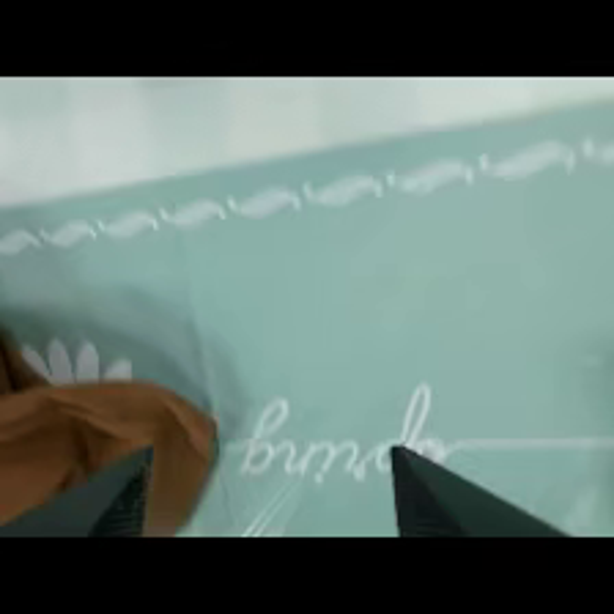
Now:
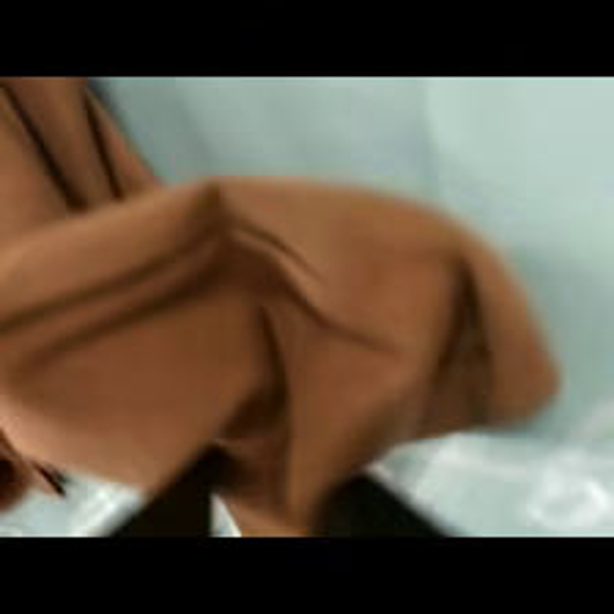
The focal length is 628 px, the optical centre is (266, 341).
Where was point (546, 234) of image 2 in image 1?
[252, 326]
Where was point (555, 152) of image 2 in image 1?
[250, 293]
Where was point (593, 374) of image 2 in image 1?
[277, 387]
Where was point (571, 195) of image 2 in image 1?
[258, 310]
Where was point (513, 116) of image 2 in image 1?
[235, 279]
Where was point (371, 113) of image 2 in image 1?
[179, 276]
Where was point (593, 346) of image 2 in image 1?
[275, 375]
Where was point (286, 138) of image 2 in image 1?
[140, 286]
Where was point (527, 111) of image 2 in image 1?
[239, 278]
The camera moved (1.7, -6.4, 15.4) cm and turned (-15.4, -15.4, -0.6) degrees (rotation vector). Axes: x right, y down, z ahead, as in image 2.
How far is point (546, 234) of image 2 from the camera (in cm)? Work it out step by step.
Same point in image 1: (252, 326)
Lens distortion: small
Corrected for the turn = (252, 326) rotated by (15.4, 15.4, 0.6) degrees = (429, 148)
Shift in x = 429 - 546 = -117 px
Pixels from centre = 429 - 266 = 163 px
Depth = (focal length × move right - pixels from centre × move ahead) / shift = (628 × 1.7 - 163 × 15.4) / (-117) = (1067.6 - 2510.2) / (-117) = -1442.6 / (-117) = 12.3 cm
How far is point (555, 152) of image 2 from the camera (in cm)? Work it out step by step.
Same point in image 1: (250, 293)
Lens distortion: small
Corrected for the turn = (250, 293) rotated by (15.4, 15.4, 0.6) degrees = (429, 111)
Shift in x = 429 - 555 = -126 px
Pixels from centre = 429 - 266 = 163 px
Depth = (focal length × move right - pixels from centre × move ahead) / shift = (628 × 1.7 - 163 × 15.4) / (-126) = (1067.6 - 2510.2) / (-126) = -1442.6 / (-126) = 11.4 cm
